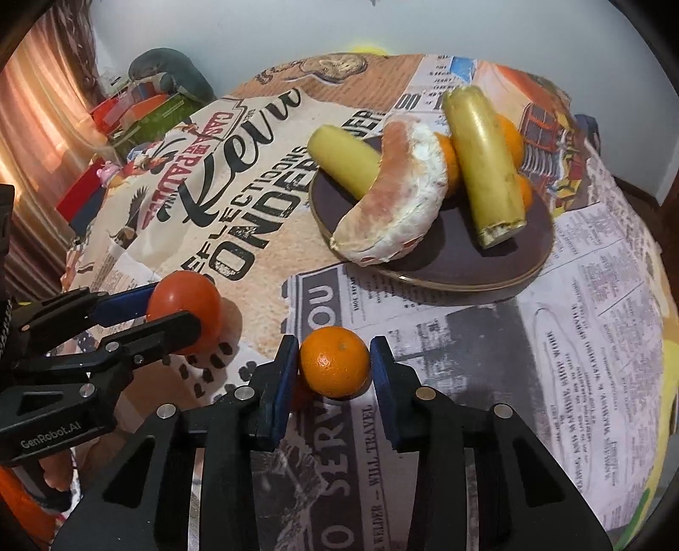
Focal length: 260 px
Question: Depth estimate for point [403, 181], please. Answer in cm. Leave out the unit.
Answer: 12.4

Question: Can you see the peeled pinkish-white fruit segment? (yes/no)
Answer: yes

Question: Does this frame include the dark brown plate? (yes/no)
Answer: yes

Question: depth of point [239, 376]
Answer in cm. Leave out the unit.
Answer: 14.1

